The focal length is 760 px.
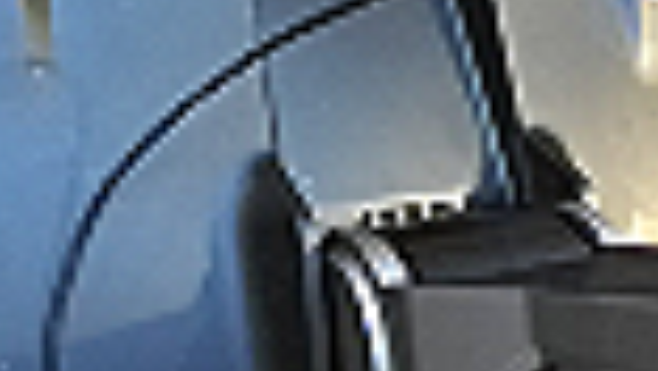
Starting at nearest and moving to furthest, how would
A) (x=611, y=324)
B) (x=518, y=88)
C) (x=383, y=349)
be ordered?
(x=611, y=324) → (x=383, y=349) → (x=518, y=88)

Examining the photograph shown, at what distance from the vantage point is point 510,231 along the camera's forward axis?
42.7cm

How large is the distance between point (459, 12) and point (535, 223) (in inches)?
9.06

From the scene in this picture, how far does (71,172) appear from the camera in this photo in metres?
0.432

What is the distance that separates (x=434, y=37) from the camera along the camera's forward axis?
590mm

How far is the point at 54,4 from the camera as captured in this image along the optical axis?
1.463 ft

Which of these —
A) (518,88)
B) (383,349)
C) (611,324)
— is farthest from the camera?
(518,88)

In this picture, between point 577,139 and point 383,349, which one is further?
point 577,139

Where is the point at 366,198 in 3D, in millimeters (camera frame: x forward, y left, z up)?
(525, -27, -9)

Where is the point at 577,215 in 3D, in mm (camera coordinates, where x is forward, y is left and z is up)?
(467, -156, -18)

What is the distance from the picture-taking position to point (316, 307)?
43.0 centimetres

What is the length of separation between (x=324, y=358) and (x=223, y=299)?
7.0 cm

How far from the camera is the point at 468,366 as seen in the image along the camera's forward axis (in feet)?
1.120

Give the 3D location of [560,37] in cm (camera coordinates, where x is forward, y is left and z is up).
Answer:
(59.0, -18.5, 11.7)

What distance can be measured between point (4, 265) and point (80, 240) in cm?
4.0

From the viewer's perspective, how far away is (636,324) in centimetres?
25.8

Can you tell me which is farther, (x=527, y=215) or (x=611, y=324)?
(x=527, y=215)

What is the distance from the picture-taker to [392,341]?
0.383 metres

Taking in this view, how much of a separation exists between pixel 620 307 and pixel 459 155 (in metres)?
0.307

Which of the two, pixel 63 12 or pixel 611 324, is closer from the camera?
pixel 611 324

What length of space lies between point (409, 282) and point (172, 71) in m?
0.199

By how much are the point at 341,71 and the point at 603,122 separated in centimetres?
21.5

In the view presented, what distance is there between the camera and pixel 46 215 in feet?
1.388
